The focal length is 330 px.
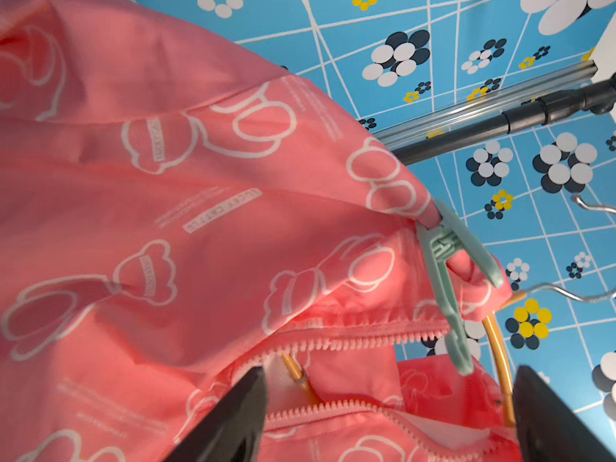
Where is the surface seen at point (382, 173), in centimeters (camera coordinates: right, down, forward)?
(3.5, -2.5, 14.6)

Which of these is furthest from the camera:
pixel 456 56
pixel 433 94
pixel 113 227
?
pixel 433 94

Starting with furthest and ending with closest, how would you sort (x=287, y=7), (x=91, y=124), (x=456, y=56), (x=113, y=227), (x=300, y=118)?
(x=456, y=56) → (x=287, y=7) → (x=113, y=227) → (x=91, y=124) → (x=300, y=118)

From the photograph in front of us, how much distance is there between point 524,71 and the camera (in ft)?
2.123

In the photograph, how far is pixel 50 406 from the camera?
0.180 metres

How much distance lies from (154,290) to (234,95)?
0.104m

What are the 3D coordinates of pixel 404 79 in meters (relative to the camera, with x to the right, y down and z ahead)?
(0.196, -0.289, 0.626)

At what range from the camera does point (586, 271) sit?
1.914ft

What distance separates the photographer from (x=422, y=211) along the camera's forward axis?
0.484ft

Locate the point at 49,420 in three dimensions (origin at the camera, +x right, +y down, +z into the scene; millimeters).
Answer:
(-106, 75, 181)

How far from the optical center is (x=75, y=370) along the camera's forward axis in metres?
0.184

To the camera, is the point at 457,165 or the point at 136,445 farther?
the point at 457,165

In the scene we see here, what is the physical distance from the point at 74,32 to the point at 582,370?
811 millimetres

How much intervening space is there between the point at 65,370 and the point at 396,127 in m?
0.754

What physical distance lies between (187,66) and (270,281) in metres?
0.099

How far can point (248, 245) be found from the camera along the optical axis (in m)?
0.185

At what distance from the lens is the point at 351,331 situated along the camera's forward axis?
17.0 cm

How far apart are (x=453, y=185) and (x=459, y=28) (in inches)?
12.96

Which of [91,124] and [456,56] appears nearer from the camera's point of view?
[91,124]

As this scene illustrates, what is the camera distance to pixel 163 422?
0.200 m

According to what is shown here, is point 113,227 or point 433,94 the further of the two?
point 433,94

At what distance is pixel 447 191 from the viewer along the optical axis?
73.7cm

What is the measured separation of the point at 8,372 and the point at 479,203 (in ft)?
2.435
